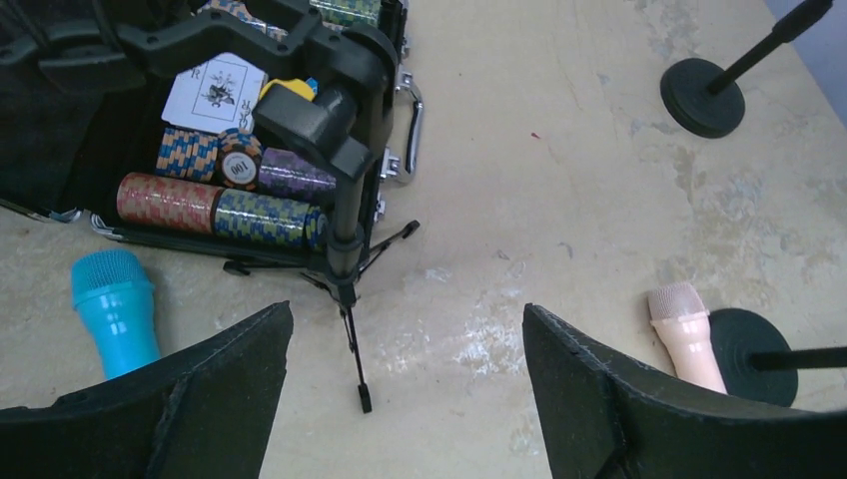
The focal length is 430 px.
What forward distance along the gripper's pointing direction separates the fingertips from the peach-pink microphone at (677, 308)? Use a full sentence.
In the pointing direction, the distance still to close between the jaws and the peach-pink microphone at (677, 308) is 132mm.
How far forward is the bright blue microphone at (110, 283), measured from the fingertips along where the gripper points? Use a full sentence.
The approach depth from the fingertips to the bright blue microphone at (110, 283) is about 96mm.
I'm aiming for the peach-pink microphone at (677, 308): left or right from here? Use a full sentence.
For alignment with the peach-pink microphone at (677, 308), the direction of travel is right.
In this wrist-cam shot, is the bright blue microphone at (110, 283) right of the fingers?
No
